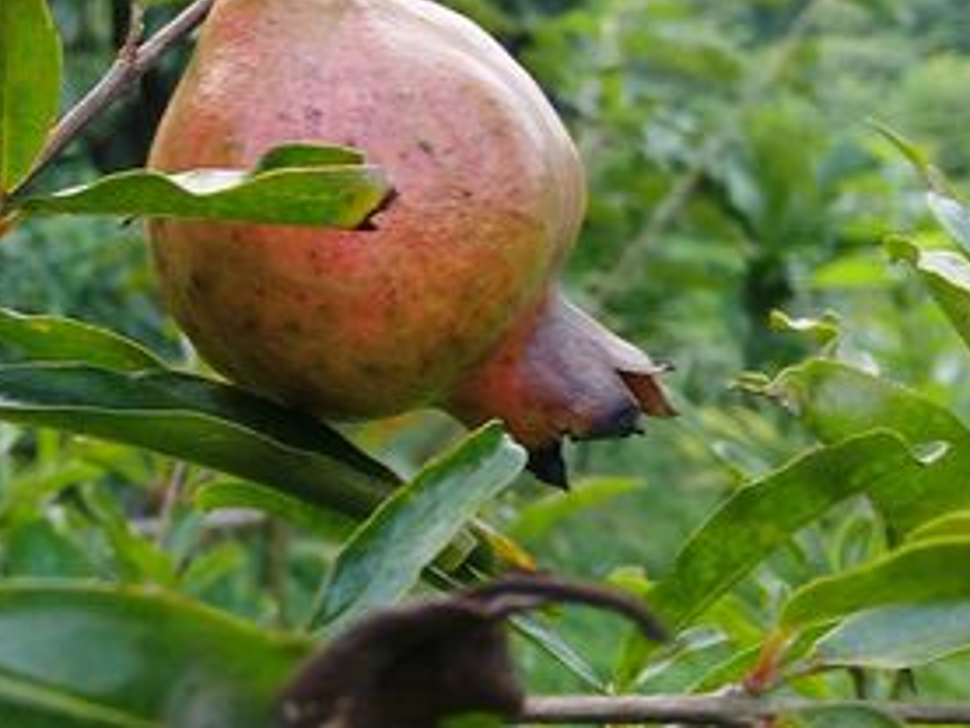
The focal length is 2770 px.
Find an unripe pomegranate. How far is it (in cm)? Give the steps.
Position in the image: (421, 246)
Endpoints: (211, 12), (579, 435)
Size in the image = √((579 − 211)² + (435 − 12)²) = 561 px
True size ≈ 8.7 cm
Distance = focal length × true size ÷ size in the image = 2770 × 8.7 ÷ 561 = 43.0 cm
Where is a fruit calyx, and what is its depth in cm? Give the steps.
Position in the image: (562, 386)
Endpoints: (449, 397), (667, 369)
Size in the image = √((667 − 449)² + (397 − 369)²) = 220 px
True size ≈ 3.6 cm
Distance = focal length × true size ÷ size in the image = 2770 × 3.6 ÷ 220 = 45.3 cm
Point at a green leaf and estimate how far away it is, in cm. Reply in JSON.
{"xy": [155, 421], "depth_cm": 41.5}
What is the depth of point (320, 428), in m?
0.441
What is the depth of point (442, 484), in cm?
39.4
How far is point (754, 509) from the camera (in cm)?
41.4
